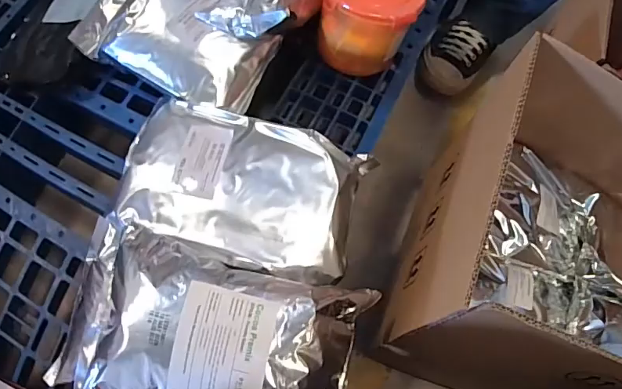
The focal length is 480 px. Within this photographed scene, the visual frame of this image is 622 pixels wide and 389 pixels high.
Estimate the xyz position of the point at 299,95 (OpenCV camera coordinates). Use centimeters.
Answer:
(-1.8, -13.2, 63.9)

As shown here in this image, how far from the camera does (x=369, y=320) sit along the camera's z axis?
25.69 inches

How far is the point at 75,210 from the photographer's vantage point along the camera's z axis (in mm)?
705

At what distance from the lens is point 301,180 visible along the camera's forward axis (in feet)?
1.60

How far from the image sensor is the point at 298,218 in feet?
1.56

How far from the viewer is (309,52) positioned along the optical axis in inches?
25.81

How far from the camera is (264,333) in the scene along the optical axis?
0.39 meters

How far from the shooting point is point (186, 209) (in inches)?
18.44

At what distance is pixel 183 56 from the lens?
0.54 m

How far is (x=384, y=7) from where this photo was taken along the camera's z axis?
57.8cm
